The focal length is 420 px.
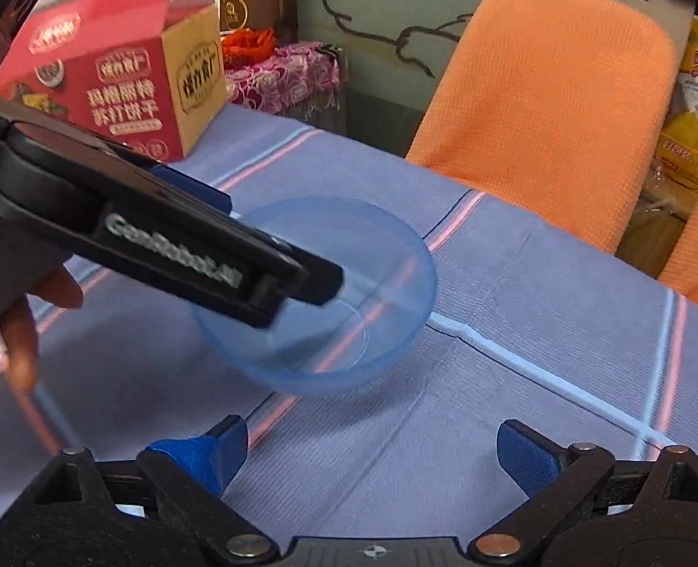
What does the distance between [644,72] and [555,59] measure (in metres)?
0.143

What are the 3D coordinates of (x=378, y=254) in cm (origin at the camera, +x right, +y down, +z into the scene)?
(1.5, -1.5, 21.4)

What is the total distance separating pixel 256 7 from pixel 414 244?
1.350 m

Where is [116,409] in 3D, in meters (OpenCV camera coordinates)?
(-0.105, 0.054, 0.164)

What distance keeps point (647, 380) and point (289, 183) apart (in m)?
0.246

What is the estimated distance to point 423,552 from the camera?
0.171 feet

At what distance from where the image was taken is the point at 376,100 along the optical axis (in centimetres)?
141.6

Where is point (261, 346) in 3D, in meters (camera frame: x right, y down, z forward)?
(-0.039, 0.027, 0.184)

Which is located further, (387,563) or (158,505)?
(158,505)

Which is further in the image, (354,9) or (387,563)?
(354,9)

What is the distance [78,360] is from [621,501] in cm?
22.7

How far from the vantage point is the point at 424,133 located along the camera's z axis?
72.9 cm

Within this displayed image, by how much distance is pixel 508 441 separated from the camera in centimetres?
11.6

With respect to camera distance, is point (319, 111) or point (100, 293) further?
point (319, 111)

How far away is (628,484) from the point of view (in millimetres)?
72

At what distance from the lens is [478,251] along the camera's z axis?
0.768 ft

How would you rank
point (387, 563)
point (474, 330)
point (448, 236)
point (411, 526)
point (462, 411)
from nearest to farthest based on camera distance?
point (387, 563) < point (411, 526) < point (462, 411) < point (474, 330) < point (448, 236)

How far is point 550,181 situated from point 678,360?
19.98 inches

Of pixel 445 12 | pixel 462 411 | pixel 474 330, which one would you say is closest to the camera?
pixel 462 411

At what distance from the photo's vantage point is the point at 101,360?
18.2cm

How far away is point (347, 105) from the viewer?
1.492m

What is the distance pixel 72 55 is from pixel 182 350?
0.839 ft

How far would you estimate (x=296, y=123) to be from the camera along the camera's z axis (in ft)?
1.130
